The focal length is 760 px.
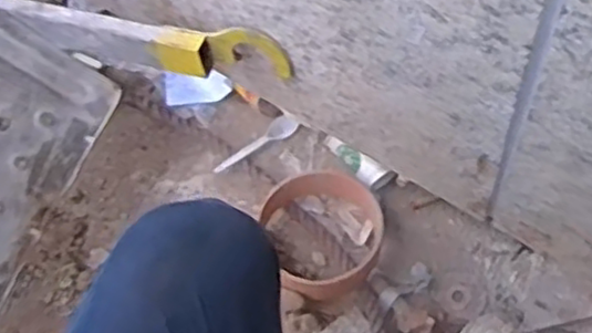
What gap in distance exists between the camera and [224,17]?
2.856 feet

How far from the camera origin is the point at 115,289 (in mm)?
539

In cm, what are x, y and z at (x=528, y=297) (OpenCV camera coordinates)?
(27.2, 15.3, 86.3)

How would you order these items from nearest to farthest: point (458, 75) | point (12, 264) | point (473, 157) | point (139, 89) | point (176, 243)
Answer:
point (176, 243) → point (458, 75) → point (473, 157) → point (12, 264) → point (139, 89)

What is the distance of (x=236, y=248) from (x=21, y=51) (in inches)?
20.38

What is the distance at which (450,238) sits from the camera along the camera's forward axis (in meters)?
1.000

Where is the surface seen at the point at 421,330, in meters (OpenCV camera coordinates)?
(0.153, 0.201, 0.913)

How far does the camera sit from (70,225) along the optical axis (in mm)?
1071

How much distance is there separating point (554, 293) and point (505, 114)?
273 millimetres

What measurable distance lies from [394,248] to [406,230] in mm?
30

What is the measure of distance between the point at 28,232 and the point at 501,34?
1.939ft

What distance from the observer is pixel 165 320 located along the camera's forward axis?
525mm

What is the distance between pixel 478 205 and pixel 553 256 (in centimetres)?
10.3

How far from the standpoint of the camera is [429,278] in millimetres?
970

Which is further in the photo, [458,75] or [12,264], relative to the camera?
[12,264]

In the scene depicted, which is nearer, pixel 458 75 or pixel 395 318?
pixel 458 75

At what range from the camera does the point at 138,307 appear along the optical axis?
529 mm

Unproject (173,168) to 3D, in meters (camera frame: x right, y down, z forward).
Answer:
(-0.173, 0.004, 1.094)

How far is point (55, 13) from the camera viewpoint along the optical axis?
3.007ft

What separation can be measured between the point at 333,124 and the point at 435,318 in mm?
281

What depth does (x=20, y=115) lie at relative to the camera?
3.030 ft

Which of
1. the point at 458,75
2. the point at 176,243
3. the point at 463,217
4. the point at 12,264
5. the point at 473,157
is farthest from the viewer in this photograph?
the point at 463,217

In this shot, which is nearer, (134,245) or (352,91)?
(134,245)
